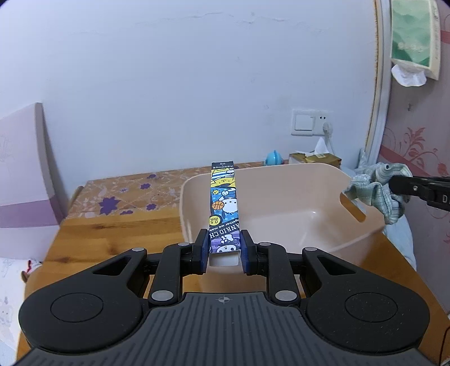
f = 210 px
Distance of the cloth seen at column 377, row 191 from the lens in centimetres?
Answer: 17.9
Give the 3D distance separating the beige plastic basin seen at column 284, row 197 and the wooden table seen at column 112, row 233. Report lengths in centimetres.
Answer: 36.5
How far does the long cartoon-printed pen box seen at column 224, row 197 lie from the point of view of this shot in centimetres?
Answer: 16.9
Which one is less deep in the scene, the flower-patterned mat seen at column 126, row 194 or the beige plastic basin seen at column 284, row 197?
Answer: beige plastic basin
Distance of the cloth seen at column 377, row 191 relative to the flower-patterned mat seen at column 126, row 194 in centimetres?
Answer: 54.2
Say the depth of the wooden table seen at column 112, row 233. Report lengths in centimetres.
Answer: 38.8
